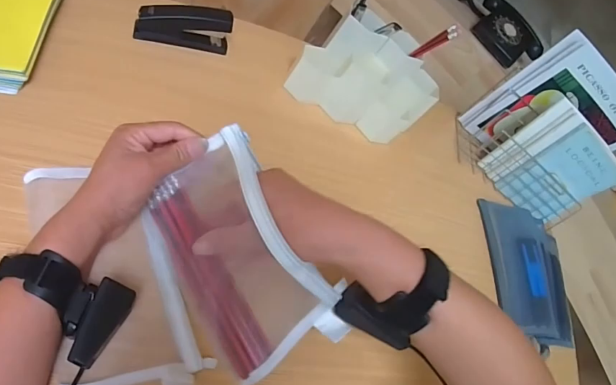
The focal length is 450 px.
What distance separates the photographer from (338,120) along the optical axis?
0.58 metres

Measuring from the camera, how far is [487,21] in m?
1.04

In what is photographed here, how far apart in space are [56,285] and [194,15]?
367 mm

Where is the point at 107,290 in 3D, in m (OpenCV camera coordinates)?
(-0.148, 0.071, 0.300)

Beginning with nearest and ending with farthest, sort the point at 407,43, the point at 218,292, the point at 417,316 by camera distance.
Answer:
1. the point at 417,316
2. the point at 218,292
3. the point at 407,43

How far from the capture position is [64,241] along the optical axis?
0.28 metres

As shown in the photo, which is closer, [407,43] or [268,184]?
[268,184]

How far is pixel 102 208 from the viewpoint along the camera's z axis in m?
0.30

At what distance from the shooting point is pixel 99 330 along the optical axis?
290 millimetres

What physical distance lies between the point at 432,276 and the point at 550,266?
1.547ft

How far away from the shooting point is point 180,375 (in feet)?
1.03

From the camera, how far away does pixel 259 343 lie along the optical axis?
36.4cm

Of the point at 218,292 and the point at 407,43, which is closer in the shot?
the point at 218,292

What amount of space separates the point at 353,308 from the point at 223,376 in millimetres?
122

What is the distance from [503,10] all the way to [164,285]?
3.748 ft

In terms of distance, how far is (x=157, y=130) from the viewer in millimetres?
344

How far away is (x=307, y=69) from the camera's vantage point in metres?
0.55

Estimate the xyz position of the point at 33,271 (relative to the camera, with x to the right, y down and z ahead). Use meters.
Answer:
(-0.186, 0.049, 0.257)

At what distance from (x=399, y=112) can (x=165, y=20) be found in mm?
325

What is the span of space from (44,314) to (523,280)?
2.053 ft

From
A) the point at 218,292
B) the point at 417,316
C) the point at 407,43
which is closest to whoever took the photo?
the point at 417,316

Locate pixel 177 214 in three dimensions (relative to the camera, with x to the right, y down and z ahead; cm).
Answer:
(-11.3, 1.8, 37.4)
